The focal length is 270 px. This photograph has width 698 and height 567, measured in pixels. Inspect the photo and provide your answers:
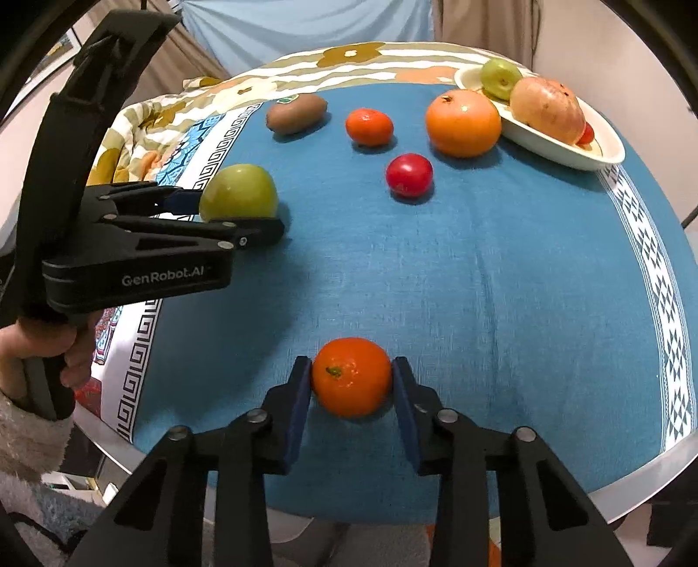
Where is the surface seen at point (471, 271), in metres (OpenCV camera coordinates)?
(0.070, -0.015, 0.142)

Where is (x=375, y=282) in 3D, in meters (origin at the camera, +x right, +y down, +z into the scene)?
(0.014, -0.009, 0.150)

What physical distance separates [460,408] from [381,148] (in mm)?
199

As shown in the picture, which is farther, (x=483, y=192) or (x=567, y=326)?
(x=483, y=192)

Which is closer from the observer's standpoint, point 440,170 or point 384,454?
point 384,454

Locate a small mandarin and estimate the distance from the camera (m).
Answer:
(352, 377), 0.106 m

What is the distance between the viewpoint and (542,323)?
0.122 meters

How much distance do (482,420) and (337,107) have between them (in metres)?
0.314

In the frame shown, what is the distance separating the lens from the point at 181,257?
0.269 feet

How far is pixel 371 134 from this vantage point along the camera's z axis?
7.09 inches

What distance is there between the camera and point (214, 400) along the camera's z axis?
137mm

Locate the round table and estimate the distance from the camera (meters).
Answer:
(480, 270), 0.141 meters

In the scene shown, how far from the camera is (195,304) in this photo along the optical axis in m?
0.168

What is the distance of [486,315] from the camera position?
131 mm

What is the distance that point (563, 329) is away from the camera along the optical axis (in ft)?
0.386

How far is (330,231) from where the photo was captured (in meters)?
0.170

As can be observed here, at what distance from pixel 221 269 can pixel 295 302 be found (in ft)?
0.201

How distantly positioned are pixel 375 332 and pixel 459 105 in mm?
165

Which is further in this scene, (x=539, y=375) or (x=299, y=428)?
(x=539, y=375)
